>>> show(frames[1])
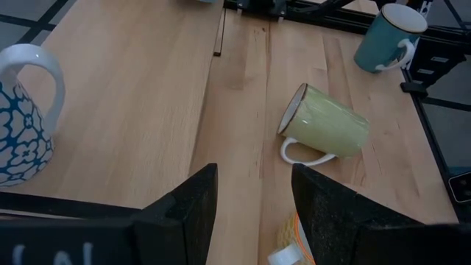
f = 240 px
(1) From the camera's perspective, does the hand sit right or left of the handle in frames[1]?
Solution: right
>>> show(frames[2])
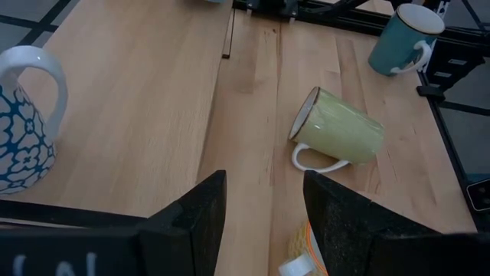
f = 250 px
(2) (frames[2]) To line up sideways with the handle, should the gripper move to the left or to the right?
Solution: left
